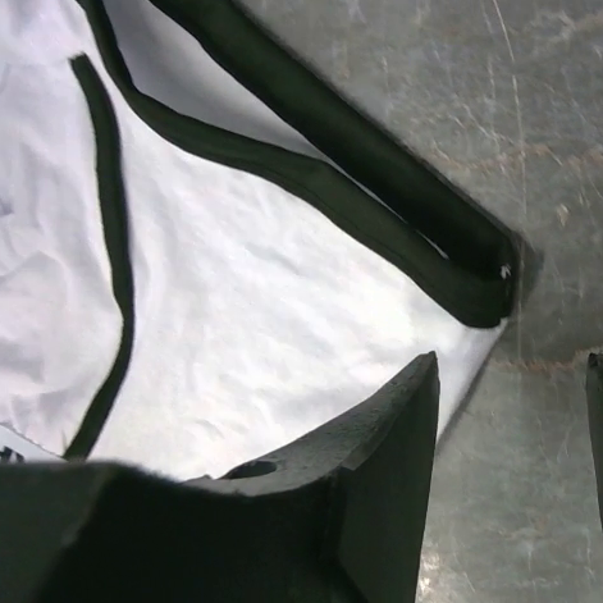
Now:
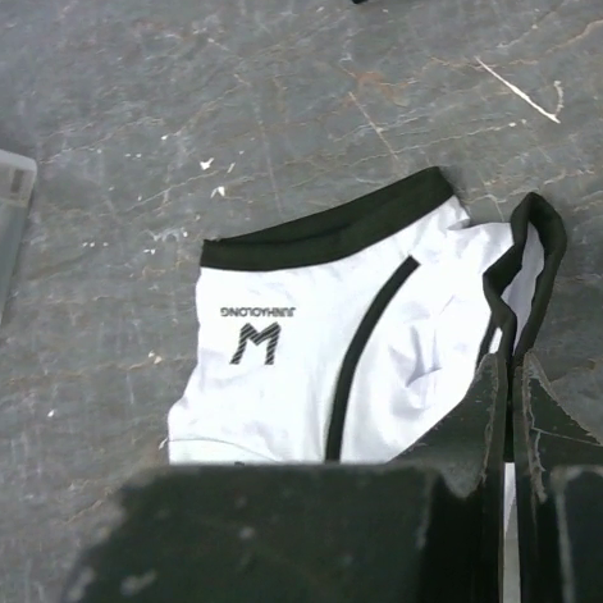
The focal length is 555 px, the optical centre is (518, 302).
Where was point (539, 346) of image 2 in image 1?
[565, 283]
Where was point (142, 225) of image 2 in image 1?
out of view
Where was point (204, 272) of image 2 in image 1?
out of view
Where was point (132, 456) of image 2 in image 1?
out of view
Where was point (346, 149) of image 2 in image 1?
out of view
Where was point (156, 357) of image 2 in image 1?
out of view
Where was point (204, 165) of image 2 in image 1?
out of view
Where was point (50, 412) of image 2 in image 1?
out of view
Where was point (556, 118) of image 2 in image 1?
out of view
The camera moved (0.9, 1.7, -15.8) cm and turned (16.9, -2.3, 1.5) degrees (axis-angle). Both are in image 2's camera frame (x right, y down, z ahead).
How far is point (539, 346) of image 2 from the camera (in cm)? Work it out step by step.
In image 1: (565, 283)
Lens distortion: small
With the camera's turn undone = (565, 283) rotated by (-16.9, 2.3, -1.5) degrees = (591, 449)
Parallax in y = 449 - 346 = 103 px
Pixels from centre = 449 - 302 = 147 px
Depth = (focal length * move down - pixels from centre * move ahead) / parallax = (555 * 1.7 - 147 * (-15.8)) / 103 = (943.5 - (-2322.6)) / 103 = 3266.1 / 103 = 31.7 cm
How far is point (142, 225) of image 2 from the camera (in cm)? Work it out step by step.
In image 1: out of view, so can't triangulate
Depth ≈ 40.3 cm
